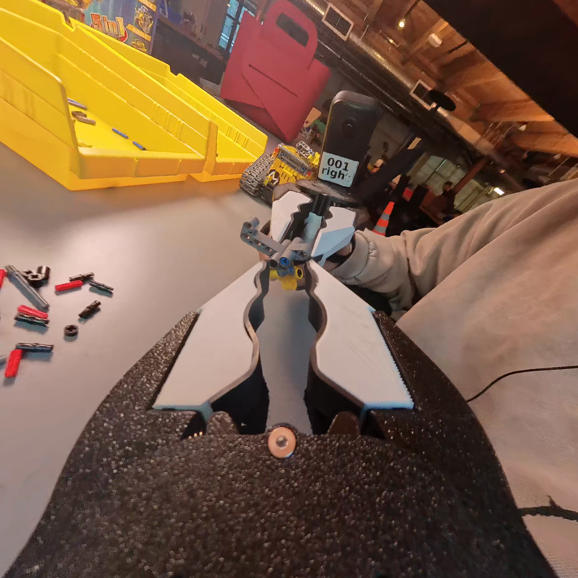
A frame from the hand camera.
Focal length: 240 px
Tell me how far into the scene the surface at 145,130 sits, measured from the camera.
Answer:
Approximately 39.9 cm.
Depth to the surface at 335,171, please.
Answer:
It's about 26.5 cm away.
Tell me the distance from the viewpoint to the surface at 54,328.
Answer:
The depth is 16.2 cm.
